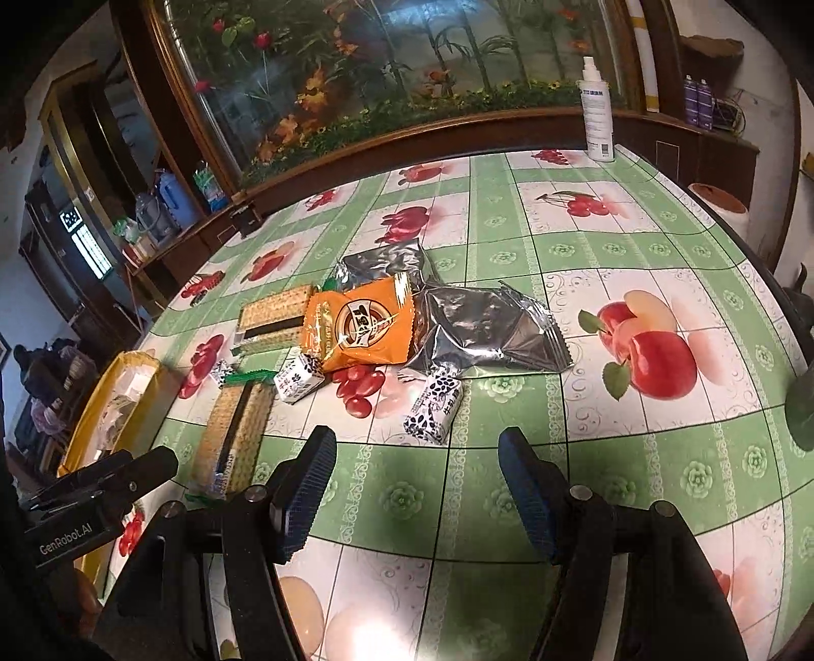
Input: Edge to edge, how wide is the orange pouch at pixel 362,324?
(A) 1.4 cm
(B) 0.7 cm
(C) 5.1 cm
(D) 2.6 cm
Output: C
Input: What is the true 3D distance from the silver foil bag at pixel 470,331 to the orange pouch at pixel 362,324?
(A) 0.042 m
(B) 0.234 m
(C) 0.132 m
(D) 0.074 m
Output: D
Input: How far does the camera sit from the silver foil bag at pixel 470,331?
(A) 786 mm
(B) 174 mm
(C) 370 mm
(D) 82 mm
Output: B
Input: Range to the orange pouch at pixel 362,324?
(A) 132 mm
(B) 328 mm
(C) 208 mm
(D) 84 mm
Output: C
